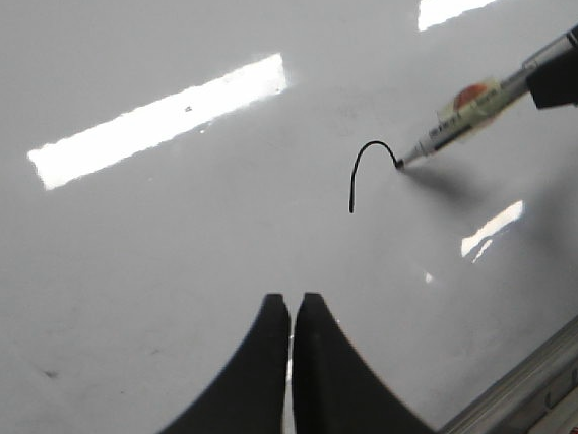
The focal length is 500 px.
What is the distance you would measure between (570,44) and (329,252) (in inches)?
7.21

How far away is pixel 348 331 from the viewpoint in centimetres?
30.5

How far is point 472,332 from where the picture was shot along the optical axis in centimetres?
32.7

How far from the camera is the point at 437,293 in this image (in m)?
0.33

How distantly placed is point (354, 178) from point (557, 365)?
0.581ft

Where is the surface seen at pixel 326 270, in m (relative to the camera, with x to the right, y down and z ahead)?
(0.023, 0.033, 0.315)

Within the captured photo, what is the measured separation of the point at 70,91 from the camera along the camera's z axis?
0.31m

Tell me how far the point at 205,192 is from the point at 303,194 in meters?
0.06

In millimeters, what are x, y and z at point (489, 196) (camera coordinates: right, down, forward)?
(147, -15, 369)

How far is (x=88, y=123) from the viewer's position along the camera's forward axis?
0.997ft

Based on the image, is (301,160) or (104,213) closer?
(104,213)

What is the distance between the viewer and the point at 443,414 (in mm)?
304

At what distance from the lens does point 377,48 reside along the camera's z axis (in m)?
0.39

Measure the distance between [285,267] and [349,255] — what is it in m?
0.04

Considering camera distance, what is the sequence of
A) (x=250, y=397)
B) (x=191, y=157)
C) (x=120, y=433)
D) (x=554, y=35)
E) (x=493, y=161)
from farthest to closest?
(x=554, y=35) → (x=493, y=161) → (x=191, y=157) → (x=120, y=433) → (x=250, y=397)

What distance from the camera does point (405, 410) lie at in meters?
0.07

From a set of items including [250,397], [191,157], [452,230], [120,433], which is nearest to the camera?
[250,397]

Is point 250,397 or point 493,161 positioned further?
point 493,161

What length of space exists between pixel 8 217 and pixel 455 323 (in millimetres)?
272

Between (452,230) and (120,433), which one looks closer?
(120,433)

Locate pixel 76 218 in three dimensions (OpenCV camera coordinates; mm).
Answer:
(-119, 0, 284)

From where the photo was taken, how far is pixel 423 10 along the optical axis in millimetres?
419

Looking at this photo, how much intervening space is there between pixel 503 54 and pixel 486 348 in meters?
0.25
